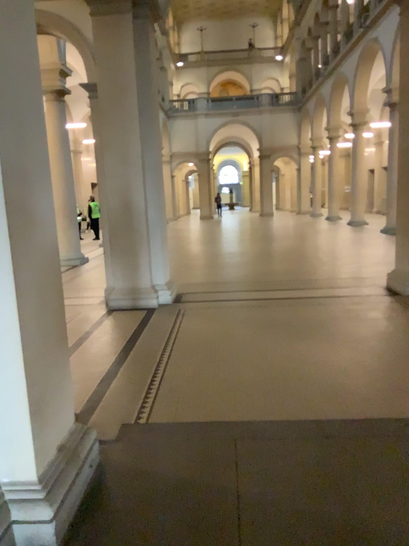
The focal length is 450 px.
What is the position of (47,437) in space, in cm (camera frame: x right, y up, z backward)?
(-76, -82, -215)

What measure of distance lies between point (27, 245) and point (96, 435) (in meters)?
1.48

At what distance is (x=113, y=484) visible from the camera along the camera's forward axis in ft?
8.02

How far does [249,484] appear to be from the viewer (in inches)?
93.6

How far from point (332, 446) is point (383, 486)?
42 cm

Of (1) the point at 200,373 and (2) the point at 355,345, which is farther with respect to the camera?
(2) the point at 355,345

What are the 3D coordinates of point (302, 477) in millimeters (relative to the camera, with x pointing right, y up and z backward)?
(536, -1142, -2414)

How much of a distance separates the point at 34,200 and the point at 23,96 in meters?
0.46

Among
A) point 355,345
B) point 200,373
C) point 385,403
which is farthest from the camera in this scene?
point 355,345

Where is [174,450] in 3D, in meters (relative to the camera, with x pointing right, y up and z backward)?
(-0.18, -1.12, -2.73)

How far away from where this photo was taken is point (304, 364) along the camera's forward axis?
13.0 feet

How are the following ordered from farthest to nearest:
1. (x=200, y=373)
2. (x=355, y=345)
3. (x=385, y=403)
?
1. (x=355, y=345)
2. (x=200, y=373)
3. (x=385, y=403)

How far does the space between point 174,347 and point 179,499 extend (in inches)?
89.2

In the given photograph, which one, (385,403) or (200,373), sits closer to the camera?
(385,403)

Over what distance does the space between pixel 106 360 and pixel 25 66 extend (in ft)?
9.42

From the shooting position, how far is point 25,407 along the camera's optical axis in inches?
79.1

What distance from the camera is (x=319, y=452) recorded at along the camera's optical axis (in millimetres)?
2641

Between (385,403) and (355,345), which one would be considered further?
(355,345)

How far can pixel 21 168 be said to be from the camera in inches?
76.5

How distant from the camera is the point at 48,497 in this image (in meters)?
2.09

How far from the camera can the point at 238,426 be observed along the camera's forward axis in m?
2.96

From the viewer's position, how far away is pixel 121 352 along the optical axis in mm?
4457

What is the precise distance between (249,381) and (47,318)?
1.95 m
